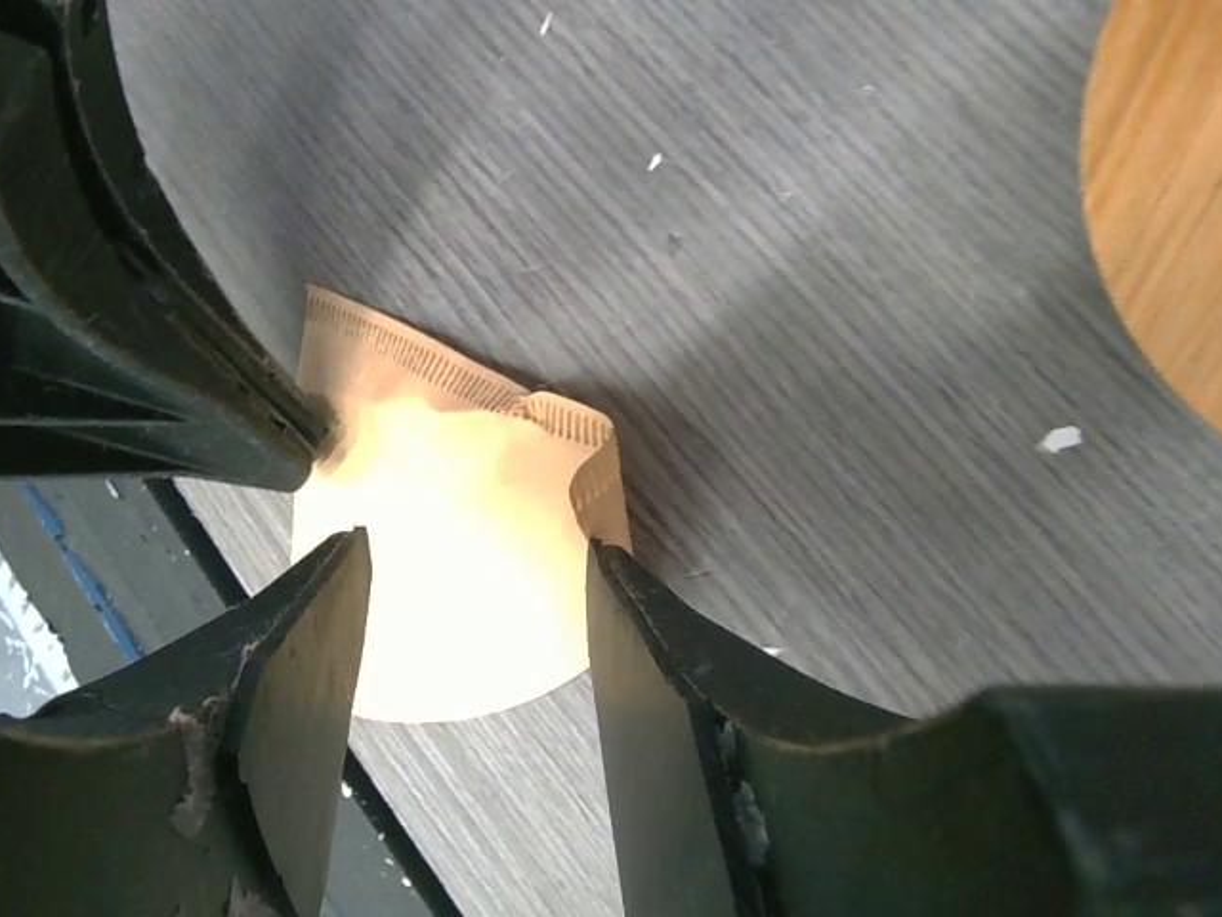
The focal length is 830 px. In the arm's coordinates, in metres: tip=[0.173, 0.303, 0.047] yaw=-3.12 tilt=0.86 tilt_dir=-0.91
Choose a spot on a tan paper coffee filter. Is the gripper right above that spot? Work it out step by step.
Tan paper coffee filter: at (470, 463)
Where the gripper would land: (560, 513)
Gap right in the image ≈ -0.023 m
Gap up in the image ≈ 0.008 m
Image right, in the arm's axes = (cos(yaw), sin(yaw)) = (cos(-3.12), sin(-3.12)) = (-1.000, -0.022)
Image up, in the arm's axes = (-sin(yaw), cos(yaw)) = (0.022, -1.000)
Move = gap right * image right + gap up * image up = -0.023 * (-1.000, -0.022) + 0.008 * (0.022, -1.000) = (0.023, -0.007) m
Goal = tip + move = (0.173, 0.303) + (0.023, -0.007) = (0.196, 0.296) m
Distance to move = sqrt(0.023^2 + (-0.007)^2) = 0.024 m
Lined up (within 0.02 m)? 0.024 >= 0.02, so no
